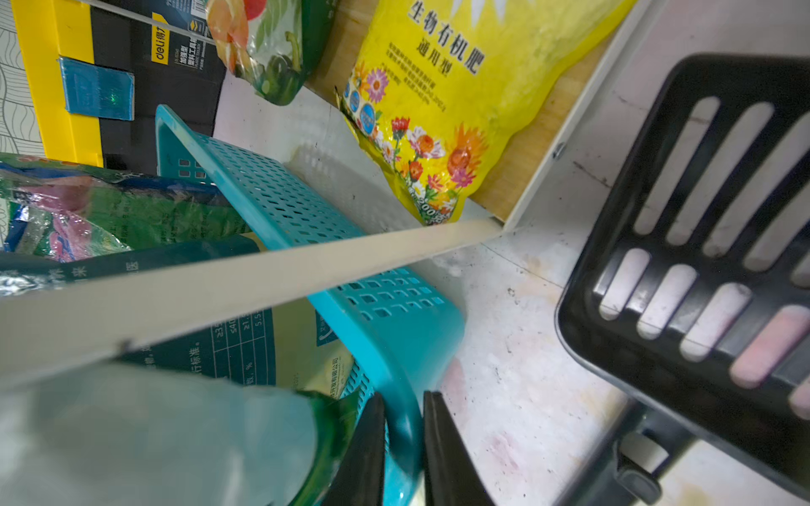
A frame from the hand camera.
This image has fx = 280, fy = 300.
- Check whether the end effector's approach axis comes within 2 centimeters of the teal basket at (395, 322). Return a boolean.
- True
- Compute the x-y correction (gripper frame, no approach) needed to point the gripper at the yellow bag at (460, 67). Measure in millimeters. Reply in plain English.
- The alignment correction needed for the yellow bag at (460, 67) in the gripper frame is 23 millimeters right and 98 millimeters up.
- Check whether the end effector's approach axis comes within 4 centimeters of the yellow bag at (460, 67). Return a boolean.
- False
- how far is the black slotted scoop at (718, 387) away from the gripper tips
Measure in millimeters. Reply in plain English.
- The gap from the gripper tips to the black slotted scoop at (718, 387) is around 131 millimeters.
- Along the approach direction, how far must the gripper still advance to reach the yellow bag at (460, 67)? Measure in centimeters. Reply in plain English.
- The forward offset of the yellow bag at (460, 67) from the gripper's fingertips along the gripper's axis is 7.2 centimeters.
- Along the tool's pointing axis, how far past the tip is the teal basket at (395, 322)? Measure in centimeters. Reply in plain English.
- Along the gripper's pointing direction, the teal basket at (395, 322) lies ahead of the fingertips by 4.9 centimeters.
